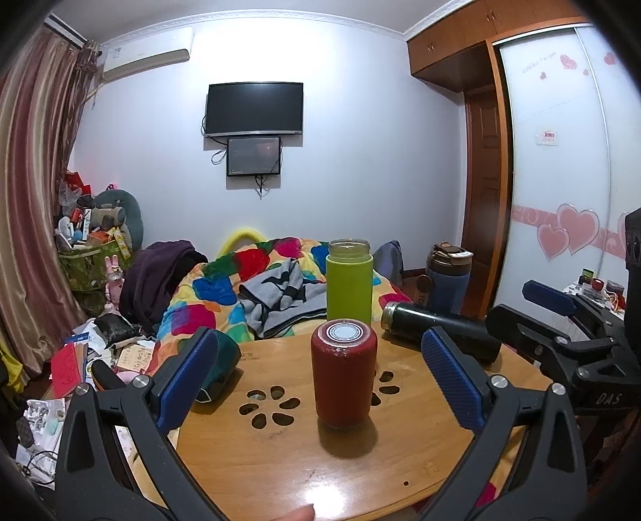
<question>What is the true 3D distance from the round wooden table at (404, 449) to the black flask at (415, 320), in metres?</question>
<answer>0.214 metres</answer>
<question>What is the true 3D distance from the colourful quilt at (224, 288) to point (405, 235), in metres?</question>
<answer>1.910 metres</answer>
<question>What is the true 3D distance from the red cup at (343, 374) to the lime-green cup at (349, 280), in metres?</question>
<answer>0.133 metres</answer>
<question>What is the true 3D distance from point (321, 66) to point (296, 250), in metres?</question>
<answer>1.702 metres</answer>
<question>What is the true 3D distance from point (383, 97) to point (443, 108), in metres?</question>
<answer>0.781 metres</answer>
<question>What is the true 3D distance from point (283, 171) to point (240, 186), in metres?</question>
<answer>0.357 metres</answer>
